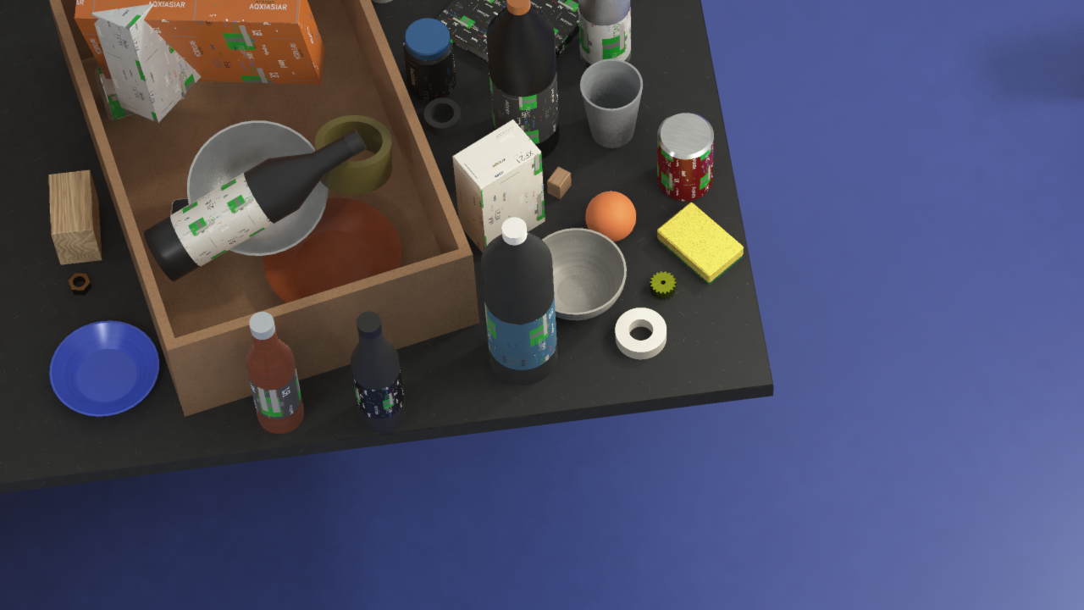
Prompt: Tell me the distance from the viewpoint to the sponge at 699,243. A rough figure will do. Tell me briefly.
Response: Roughly 4.1 m.

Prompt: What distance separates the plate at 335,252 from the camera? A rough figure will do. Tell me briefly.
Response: Estimated at 4.2 m.

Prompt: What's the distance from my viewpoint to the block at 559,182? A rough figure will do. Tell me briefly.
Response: Maybe 4.2 m.

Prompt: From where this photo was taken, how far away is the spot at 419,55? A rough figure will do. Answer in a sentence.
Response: It's about 4.2 m away.

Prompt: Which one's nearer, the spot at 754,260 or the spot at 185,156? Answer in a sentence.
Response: I'd say the spot at 185,156.

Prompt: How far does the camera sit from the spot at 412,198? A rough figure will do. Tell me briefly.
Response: Approximately 4.2 m.

